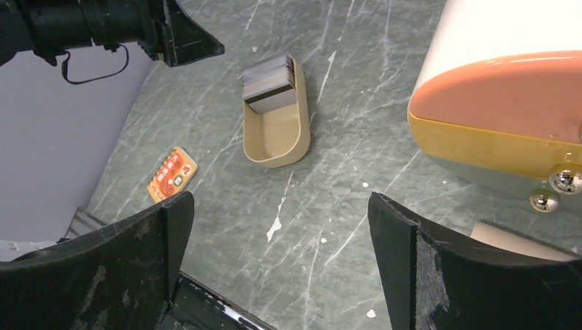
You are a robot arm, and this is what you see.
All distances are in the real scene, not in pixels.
From point column 177, row 83 to point column 396, row 284 it is 27.7 inches.
Between point column 177, row 83 and point column 422, row 295, the one that comes first in depth is point column 422, row 295.
For point column 396, row 284 versus point column 562, row 200, closer to the camera is point column 396, row 284.
